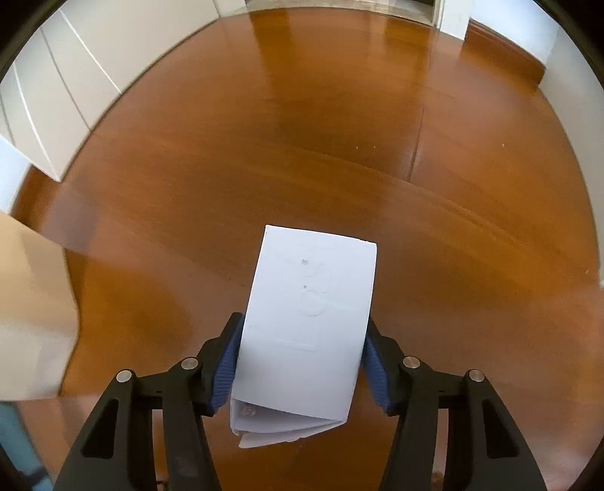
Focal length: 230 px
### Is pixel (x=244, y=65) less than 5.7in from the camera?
no

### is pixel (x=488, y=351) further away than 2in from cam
yes

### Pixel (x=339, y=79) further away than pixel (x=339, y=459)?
yes

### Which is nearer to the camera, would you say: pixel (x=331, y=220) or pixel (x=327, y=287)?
pixel (x=327, y=287)

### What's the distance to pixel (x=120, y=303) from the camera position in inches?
6.6in

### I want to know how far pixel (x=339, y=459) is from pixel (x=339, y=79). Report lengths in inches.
14.8in

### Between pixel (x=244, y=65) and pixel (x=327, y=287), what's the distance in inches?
14.3in

